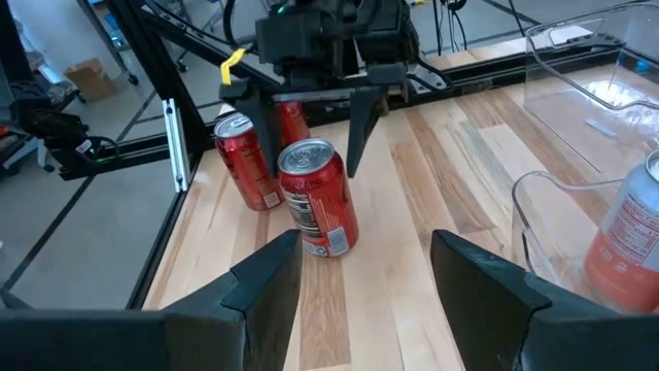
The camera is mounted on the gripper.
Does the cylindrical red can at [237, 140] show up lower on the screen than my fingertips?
no

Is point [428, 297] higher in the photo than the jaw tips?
no

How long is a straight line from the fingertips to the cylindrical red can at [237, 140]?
0.305 m

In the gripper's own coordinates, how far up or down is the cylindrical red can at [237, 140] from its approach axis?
0.027 m down

